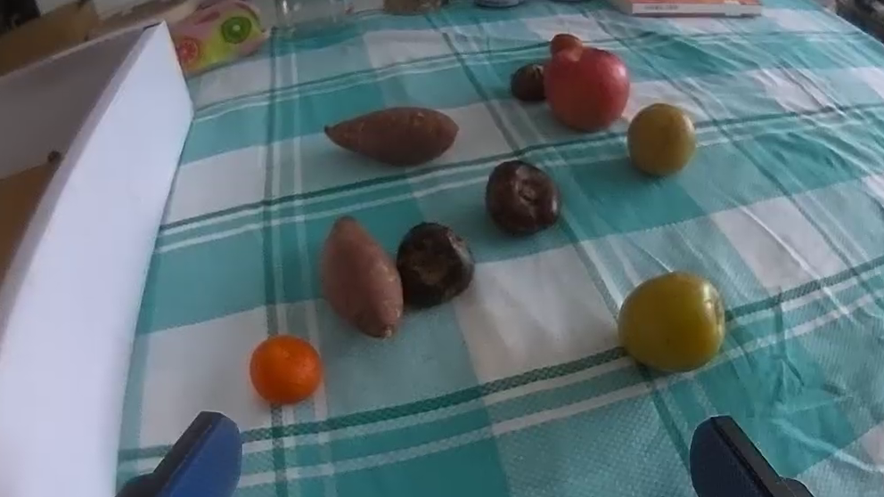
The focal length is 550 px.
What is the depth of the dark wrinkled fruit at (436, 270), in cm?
28.9
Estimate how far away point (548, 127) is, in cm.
40.6
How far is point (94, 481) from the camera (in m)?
0.198
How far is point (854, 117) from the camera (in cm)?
42.6
